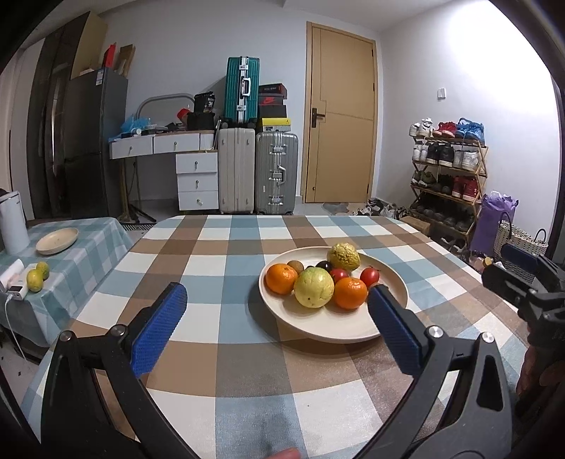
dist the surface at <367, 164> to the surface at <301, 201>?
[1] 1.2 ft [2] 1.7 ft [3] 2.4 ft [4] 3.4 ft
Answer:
[4] 3.4 ft
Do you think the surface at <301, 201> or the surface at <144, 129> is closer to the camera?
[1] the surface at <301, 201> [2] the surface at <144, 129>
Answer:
[2] the surface at <144, 129>
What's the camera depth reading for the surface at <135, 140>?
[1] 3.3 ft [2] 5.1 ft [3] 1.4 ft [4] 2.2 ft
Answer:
[2] 5.1 ft
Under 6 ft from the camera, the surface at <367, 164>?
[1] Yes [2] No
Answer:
[2] No
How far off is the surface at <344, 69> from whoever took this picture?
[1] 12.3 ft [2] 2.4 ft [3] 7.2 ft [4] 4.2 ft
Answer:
[3] 7.2 ft
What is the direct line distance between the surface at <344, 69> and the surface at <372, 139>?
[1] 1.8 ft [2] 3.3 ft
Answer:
[2] 3.3 ft
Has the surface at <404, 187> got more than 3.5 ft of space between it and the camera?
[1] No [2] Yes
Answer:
[2] Yes
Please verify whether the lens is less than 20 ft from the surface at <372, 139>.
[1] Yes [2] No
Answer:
[1] Yes
